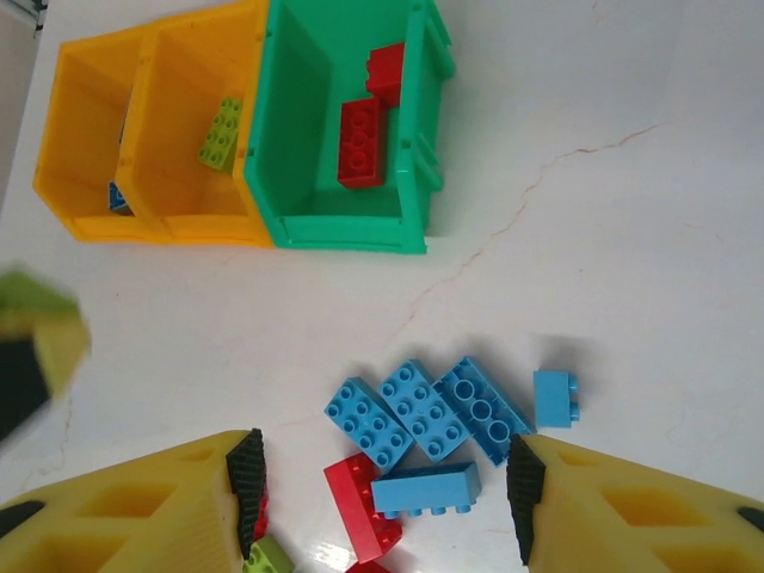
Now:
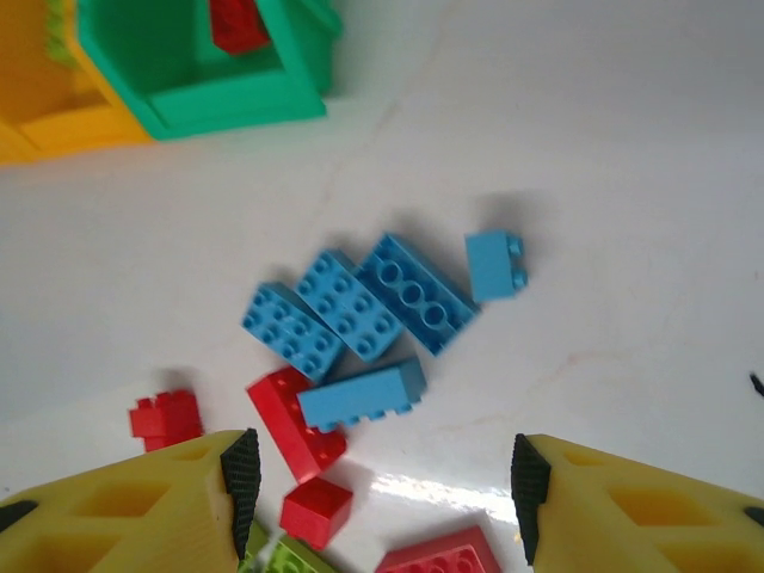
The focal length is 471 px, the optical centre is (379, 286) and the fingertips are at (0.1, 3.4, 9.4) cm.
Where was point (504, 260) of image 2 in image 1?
[565, 396]
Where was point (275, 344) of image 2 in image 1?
[354, 434]
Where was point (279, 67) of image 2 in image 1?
[399, 217]
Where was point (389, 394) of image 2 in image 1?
[454, 494]
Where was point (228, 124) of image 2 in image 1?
[343, 247]
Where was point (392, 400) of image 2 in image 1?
[455, 499]
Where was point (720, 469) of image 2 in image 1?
out of view
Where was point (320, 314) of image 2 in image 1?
[398, 414]
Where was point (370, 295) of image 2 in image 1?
[444, 404]
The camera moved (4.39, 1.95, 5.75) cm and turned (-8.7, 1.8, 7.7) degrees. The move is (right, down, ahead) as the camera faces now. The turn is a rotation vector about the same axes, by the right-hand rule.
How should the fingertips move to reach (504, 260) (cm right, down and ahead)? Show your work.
Match in image 1: (565, 396)
Lens distortion: small
With the camera's turn undone = (565, 396) rotated by (8.7, -1.8, -7.7) degrees = (553, 298)
Parallax in x = 553 - 504 = 49 px
Pixels from centre = 553 - 379 = 174 px
Depth = (focal length · move right - pixels from centre · move ahead) / parallax = (471 · 4.39 - 174 · 5.75) / 49 = (2067.69 - 1000.5) / 49 = 1067.19 / 49 = 21.8 cm
Right of the camera = (x - centre x) · depth / focal length = (504 - 379) · 21.8 / 471 = 5.8 cm
Down from the camera = (y - centre y) · depth / focal length = (260 - 286) · 21.8 / 471 = -1.2 cm
From the fingertips = (right, down, depth) - fingertips = (5.8, -1.2, 21.8) - (0.1, 3.4, 9.4) = (5.7, -4.6, 12.4) cm
Is that point where the fingertips would close? no
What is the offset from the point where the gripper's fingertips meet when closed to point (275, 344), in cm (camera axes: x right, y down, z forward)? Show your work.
Match in image 1: (354, 434)
Lens distortion: small
With the camera's turn undone = (354, 434) rotated by (8.7, -1.8, -7.7) degrees = (355, 362)
Parallax in x = 355 - 275 = 80 px
Pixels from centre = 355 - 379 = -24 px
Depth = (focal length · move right - pixels from centre · move ahead) / parallax = (471 · 4.39 - (-24) · 5.75) / 80 = (2067.69 - (-138)) / 80 = 2205.69 / 80 = 27.6 cm
Right of the camera = (x - centre x) · depth / focal length = (275 - 379) · 27.6 / 471 = -6.1 cm
Down from the camera = (y - centre y) · depth / focal length = (344 - 286) · 27.6 / 471 = 3.4 cm
From the fingertips = (right, down, depth) - fingertips = (-6.1, 3.4, 27.6) - (0.1, 3.4, 9.4) = (-6.2, 0.0, 18.2) cm
Is that point where the fingertips would close? no
